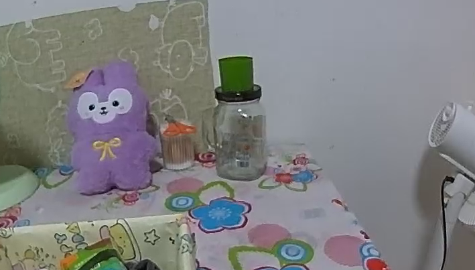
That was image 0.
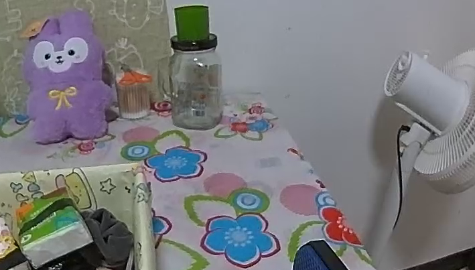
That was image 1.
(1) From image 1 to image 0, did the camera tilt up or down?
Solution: up
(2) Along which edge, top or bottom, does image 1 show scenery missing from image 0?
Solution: bottom
